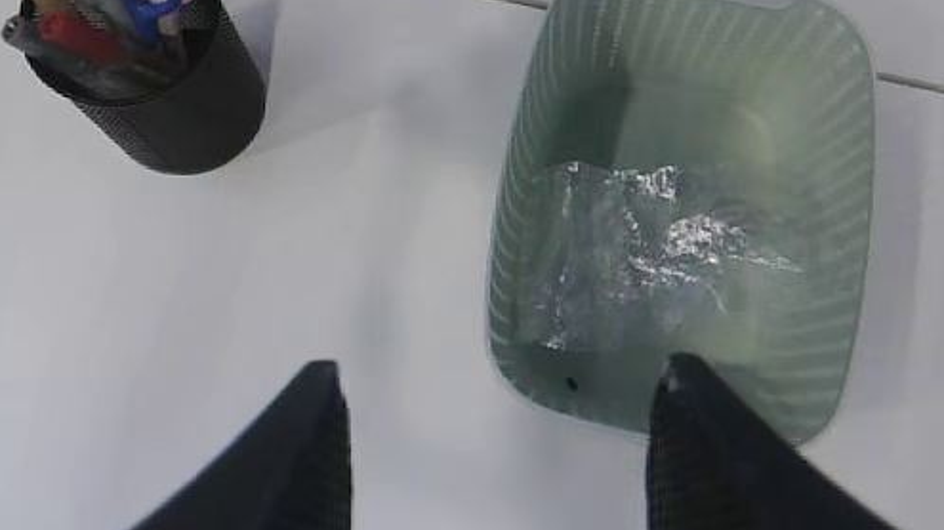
How far must the jaws travel forward to reach the level of the basket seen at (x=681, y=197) (centimetres)? Just the number.
Answer:
30.0
For alignment with the basket, what lateral step should the arm take (centimetres)?
Answer:
9.3 to the right
